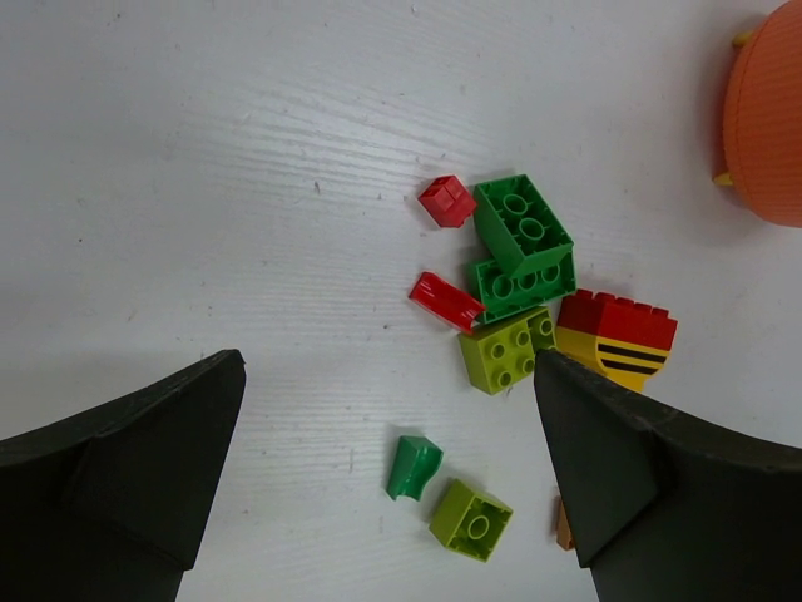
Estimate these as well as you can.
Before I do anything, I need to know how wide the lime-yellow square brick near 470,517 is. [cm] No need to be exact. around 4cm
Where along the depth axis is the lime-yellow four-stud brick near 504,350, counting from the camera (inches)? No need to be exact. around 10in
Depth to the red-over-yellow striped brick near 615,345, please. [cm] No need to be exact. around 27cm
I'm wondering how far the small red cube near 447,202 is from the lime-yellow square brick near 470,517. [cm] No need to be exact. around 16cm
